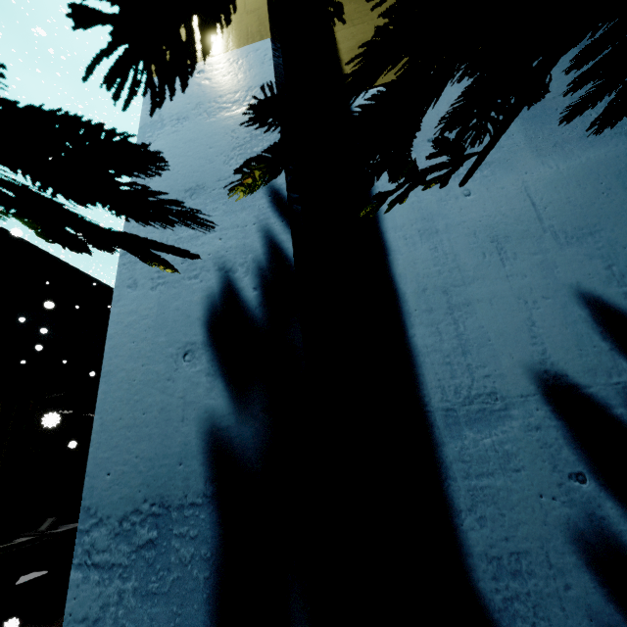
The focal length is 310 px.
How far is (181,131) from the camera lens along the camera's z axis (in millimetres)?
1855

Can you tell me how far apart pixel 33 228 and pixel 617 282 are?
2.32 m

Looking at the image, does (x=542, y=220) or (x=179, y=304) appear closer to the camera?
(x=179, y=304)

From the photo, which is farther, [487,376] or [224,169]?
[224,169]

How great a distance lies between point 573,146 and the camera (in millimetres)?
1821

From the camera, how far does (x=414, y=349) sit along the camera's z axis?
5.24 feet

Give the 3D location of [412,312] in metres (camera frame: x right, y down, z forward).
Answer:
(0.53, -0.01, 1.67)

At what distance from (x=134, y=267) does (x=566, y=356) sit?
2087 mm

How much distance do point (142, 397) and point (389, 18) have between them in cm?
142

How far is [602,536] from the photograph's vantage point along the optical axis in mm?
1194

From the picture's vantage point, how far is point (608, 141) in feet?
5.85

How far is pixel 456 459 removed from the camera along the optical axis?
1387 mm

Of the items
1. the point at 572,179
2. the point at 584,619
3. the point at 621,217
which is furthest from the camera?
the point at 572,179

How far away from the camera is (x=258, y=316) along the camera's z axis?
1291 millimetres

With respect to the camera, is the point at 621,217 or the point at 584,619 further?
the point at 621,217

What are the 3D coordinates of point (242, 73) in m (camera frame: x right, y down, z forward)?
(-0.44, -1.48, 1.93)

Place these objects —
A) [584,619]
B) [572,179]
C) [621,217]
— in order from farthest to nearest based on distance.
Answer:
[572,179]
[621,217]
[584,619]

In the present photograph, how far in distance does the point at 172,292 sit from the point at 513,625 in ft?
6.18

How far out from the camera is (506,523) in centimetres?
127

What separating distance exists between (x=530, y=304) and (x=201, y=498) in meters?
1.68

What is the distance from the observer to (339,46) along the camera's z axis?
2.63 metres

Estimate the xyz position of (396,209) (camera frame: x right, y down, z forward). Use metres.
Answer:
(0.51, -0.64, 1.93)

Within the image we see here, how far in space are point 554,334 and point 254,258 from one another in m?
1.45
